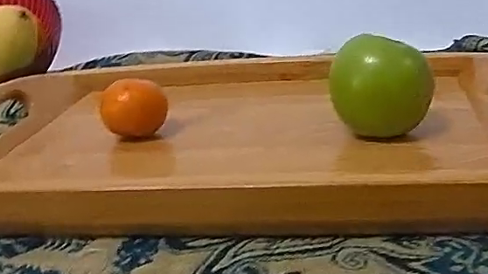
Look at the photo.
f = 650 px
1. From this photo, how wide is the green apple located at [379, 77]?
2.3 inches
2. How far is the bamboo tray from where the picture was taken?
14.4 inches
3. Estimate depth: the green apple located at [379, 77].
13.4 inches
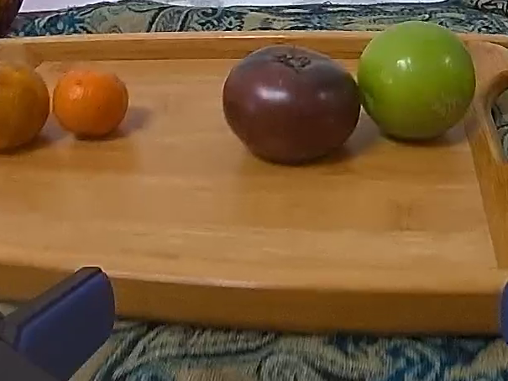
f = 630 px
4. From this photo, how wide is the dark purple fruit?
2.4 inches
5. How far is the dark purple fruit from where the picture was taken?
11.1 inches
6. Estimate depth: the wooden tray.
9.8 inches
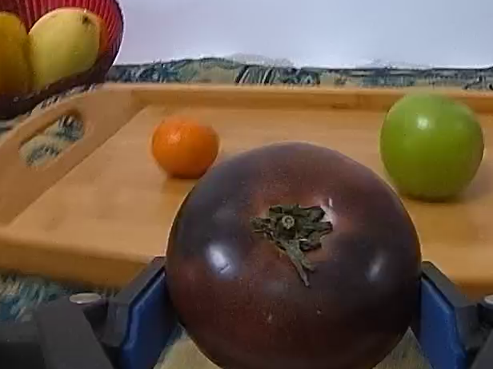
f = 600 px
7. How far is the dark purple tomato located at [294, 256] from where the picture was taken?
4.6 inches
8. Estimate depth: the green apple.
12.3 inches
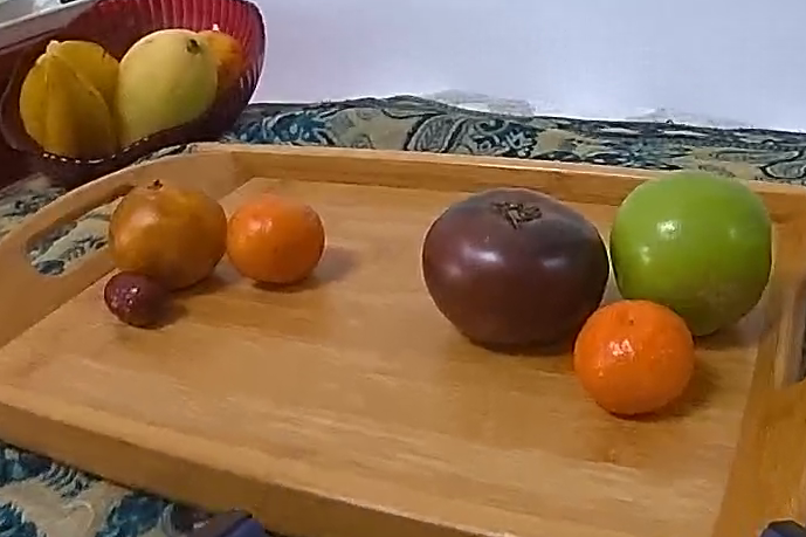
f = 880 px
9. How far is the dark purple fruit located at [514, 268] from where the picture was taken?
11.5 inches
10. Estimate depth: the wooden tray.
11.2 inches
